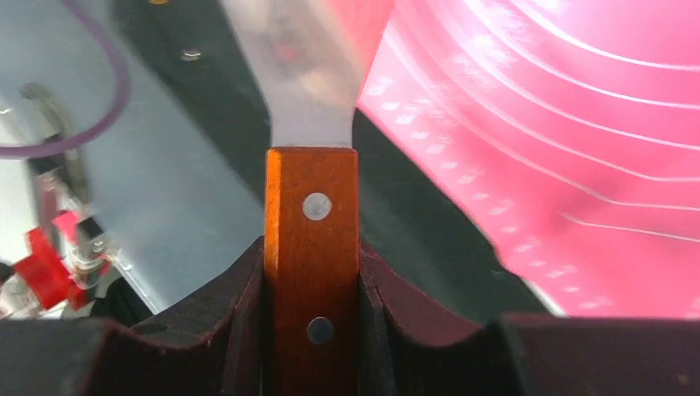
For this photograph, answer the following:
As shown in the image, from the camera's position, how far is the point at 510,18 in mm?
156

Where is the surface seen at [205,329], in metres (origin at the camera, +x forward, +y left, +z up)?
(0.070, 0.024, -0.022)

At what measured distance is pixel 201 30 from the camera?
10.12 inches

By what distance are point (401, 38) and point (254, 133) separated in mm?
126

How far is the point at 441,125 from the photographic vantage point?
194 mm

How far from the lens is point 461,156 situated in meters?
0.20

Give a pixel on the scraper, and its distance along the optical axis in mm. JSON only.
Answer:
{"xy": [311, 254], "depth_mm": 108}

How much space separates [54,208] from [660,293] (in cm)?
75.3

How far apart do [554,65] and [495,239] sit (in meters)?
0.08

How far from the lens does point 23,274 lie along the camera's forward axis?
724 millimetres

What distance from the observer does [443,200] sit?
8.44 inches

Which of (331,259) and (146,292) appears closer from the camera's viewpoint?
(331,259)

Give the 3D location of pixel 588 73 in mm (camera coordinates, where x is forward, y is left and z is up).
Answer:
(150, -80, 42)

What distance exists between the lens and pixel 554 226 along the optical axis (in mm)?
185

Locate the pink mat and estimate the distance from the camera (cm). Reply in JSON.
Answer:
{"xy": [599, 104], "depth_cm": 15.3}

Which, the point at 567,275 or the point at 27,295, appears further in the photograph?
the point at 27,295

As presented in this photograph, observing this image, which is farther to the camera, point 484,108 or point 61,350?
point 484,108

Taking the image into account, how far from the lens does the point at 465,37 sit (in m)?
0.17

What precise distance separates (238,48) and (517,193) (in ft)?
0.55
